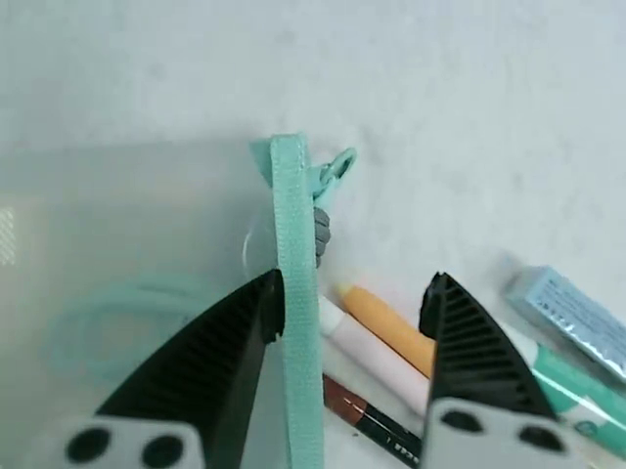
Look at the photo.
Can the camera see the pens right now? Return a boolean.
true
